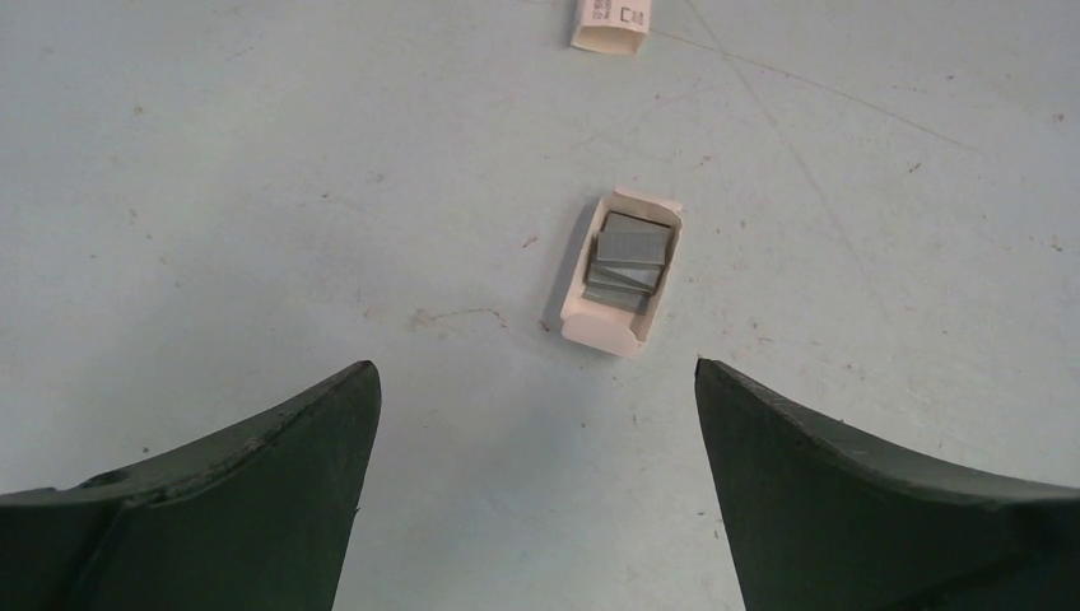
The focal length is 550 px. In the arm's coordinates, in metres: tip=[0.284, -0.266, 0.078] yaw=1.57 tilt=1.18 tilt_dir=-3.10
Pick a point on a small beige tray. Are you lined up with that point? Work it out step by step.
Small beige tray: at (605, 327)
Going straight down, the gripper lands at: (557, 403)
Gap right in the picture ~ 0.019 m
Gap up in the picture ~ 0.026 m
Picture right, in the arm's axes = (cos(yaw), sin(yaw)) = (cos(1.57), sin(1.57)) = (0.001, 1.000)
Picture up, in the arm's axes = (-sin(yaw), cos(yaw)) = (-1.000, 0.001)
Move = gap right * picture right + gap up * picture up = 0.019 * (0.001, 1.000) + 0.026 * (-1.000, 0.001) = (-0.026, 0.019) m
New position = tip + move = (0.284, -0.266) + (-0.026, 0.019) = (0.258, -0.247) m
Length of the move = sqrt((-0.026)**2 + 0.019**2) = 0.032 m
Lined up (within 0.02 m)? 0.032 >= 0.02, so no
